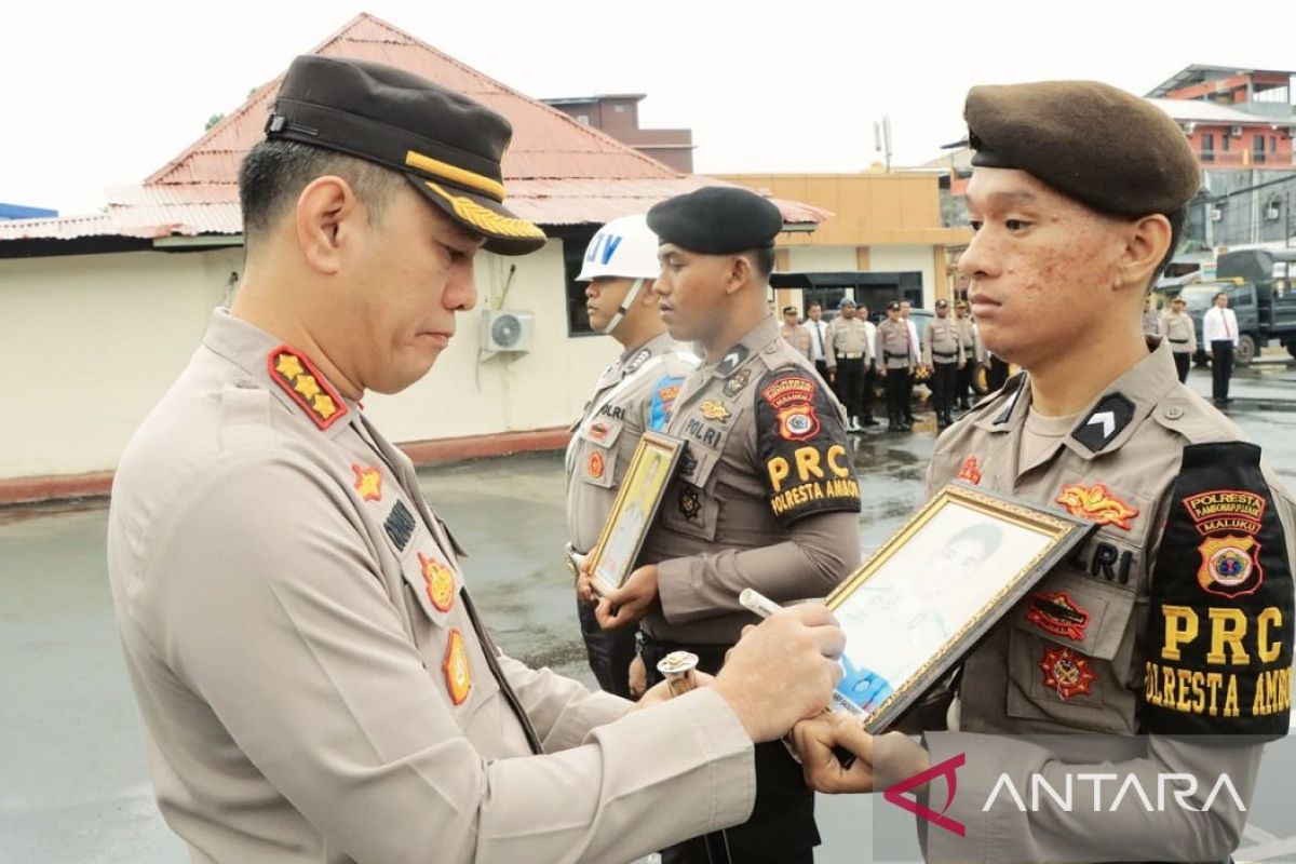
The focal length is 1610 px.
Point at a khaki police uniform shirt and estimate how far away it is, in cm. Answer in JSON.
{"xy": [752, 491], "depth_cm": 234.6}
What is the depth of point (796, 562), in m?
2.27
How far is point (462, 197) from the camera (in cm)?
153.6
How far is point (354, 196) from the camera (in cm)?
149.8
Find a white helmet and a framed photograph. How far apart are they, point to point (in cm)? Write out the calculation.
White helmet: pixel (622, 259), depth ≈ 299.7 cm
Framed photograph: pixel (939, 593), depth ≈ 162.3 cm
Difference across the image ≈ 59.2 cm
Depth difference = 299.7 - 162.3 = 137.4 cm
Distance = sqrt(difference across the image^2 + depth difference^2) = sqrt(59.2^2 + 137.4^2) = 149.6 cm
